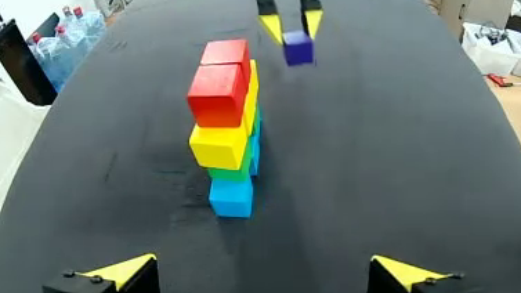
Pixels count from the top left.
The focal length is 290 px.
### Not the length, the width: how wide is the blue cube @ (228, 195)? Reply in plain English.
Looks like 1.4 inches.

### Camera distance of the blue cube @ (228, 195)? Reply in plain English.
About 9.1 inches from the camera.

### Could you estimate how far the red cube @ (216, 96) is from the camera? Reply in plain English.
6.8 inches or so.

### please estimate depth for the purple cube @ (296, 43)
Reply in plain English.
It's 12.1 inches away.

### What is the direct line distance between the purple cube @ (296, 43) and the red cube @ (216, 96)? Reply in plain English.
Roughly 6.9 inches.

